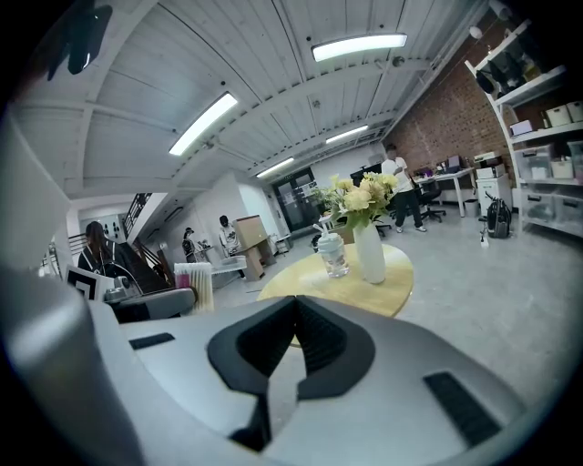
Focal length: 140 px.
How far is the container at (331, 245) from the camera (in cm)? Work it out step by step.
Actual span ≈ 7.8 cm
Edges: (322, 258), (344, 252)
Apparent span = √((344 - 322)² + (258 - 252)²) = 23 px
Distance from the camera = focal length · actual span / apparent span = 140 · 7.8 / 23 = 47.5 cm
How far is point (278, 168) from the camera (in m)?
4.343
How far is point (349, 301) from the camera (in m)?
0.326
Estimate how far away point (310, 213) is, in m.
4.622
